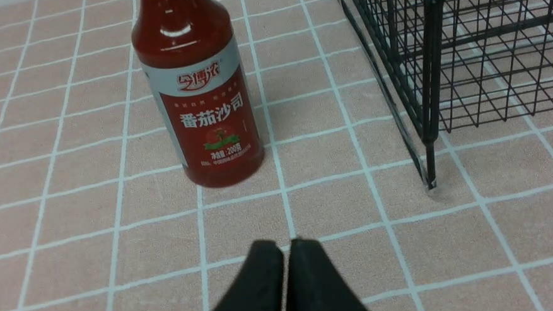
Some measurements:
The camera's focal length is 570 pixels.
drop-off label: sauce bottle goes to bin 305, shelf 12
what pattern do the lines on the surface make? The pale lines form a grid of tiles.
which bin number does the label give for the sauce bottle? The label gives bin 305.
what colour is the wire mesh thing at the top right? The wire mesh item is black.
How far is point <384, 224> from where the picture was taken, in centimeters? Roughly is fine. 29
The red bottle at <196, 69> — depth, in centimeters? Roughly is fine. 27
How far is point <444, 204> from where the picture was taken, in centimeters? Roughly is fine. 30
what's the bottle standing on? The bottle is standing on a tiled surface.
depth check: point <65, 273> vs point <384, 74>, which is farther point <384, 74>
